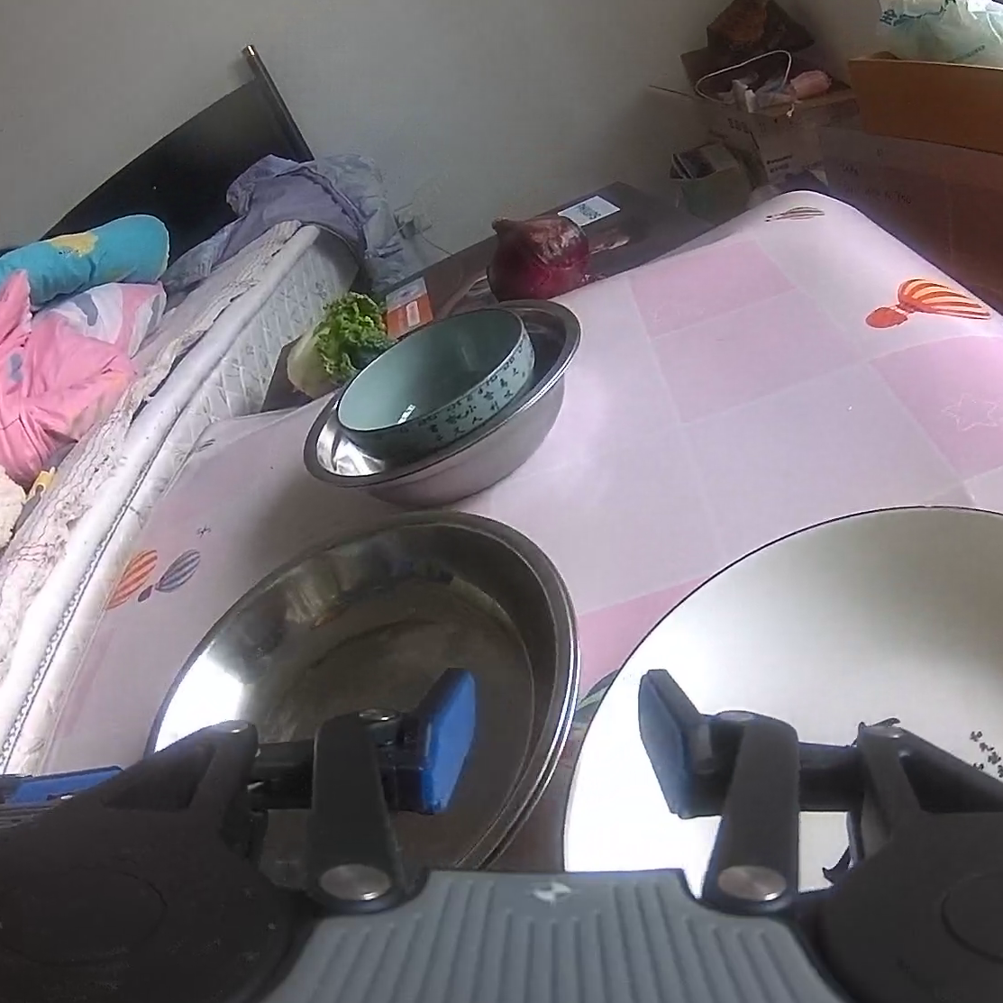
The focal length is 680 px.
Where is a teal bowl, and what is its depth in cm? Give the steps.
Position in the image: (445, 378)
Opposite edges: (352, 440), (524, 328)
Size in pixels = √((524 − 352)² + (440 − 328)²) = 205 px
Actual size ≈ 10.7 cm
Distance = focal length × actual size / size in pixels = 680 × 10.7 / 205 = 35.5 cm
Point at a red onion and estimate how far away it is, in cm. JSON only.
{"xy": [541, 259], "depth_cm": 57.1}
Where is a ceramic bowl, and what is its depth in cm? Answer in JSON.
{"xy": [1001, 638], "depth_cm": 16.8}
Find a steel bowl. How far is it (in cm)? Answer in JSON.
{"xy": [355, 625], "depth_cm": 29.9}
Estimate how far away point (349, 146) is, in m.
1.573
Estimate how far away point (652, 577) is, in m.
0.267
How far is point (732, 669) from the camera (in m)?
0.197
